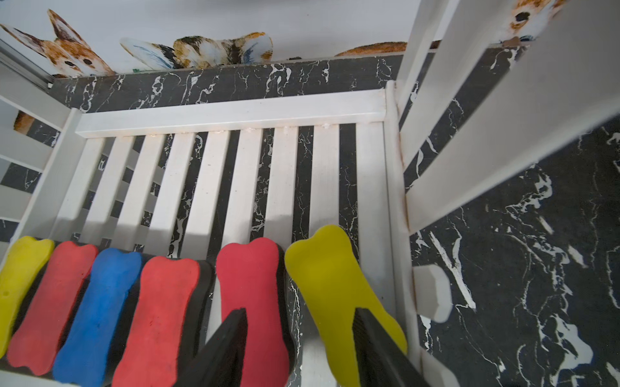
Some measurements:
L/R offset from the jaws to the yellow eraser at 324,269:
12 mm right
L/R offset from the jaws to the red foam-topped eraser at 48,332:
157 mm left
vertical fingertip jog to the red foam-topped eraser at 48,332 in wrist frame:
43 mm down
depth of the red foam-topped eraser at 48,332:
134 mm
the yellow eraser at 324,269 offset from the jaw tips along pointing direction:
28 mm
